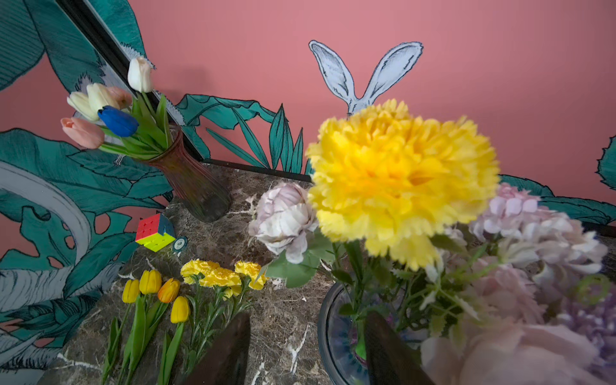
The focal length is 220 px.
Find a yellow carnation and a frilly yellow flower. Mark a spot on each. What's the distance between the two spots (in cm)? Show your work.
Yellow carnation: at (249, 269), depth ~ 40.2 cm
Frilly yellow flower: at (221, 277), depth ~ 40.2 cm
Difference across the image ~ 5.3 cm
Depth difference = 40.2 - 40.2 = 0.0 cm
Total distance = sqrt(difference across the image**2 + depth difference**2) = sqrt(5.3**2 + 0.0**2) = 5.3 cm
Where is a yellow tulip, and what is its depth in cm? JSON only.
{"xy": [180, 310], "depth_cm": 41.2}
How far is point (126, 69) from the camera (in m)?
0.49
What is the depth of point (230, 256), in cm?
48.9
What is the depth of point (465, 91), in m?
0.32
